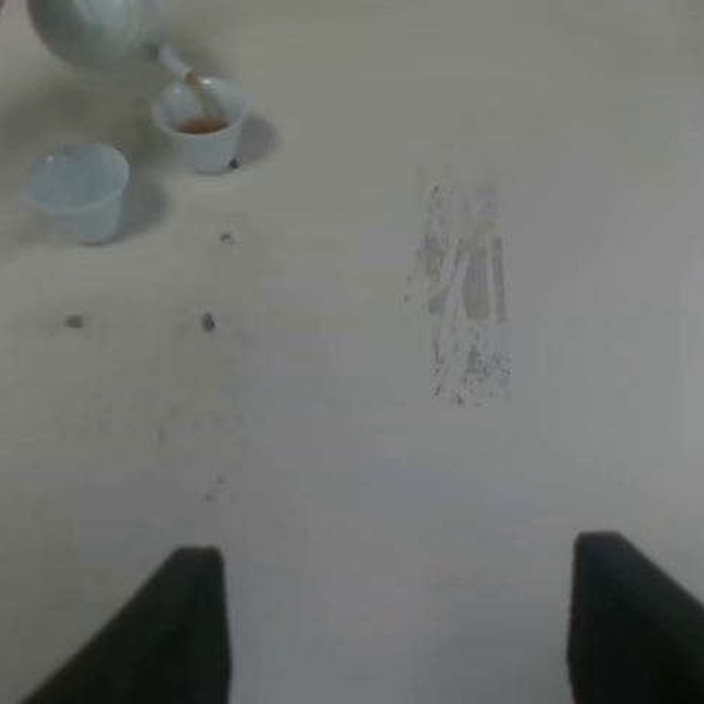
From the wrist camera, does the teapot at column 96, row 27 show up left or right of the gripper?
My answer: left.

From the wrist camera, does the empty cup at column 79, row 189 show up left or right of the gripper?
My answer: left.

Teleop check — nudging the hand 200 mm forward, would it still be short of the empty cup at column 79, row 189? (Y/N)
Y.

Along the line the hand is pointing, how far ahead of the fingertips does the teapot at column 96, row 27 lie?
15.9 in more.

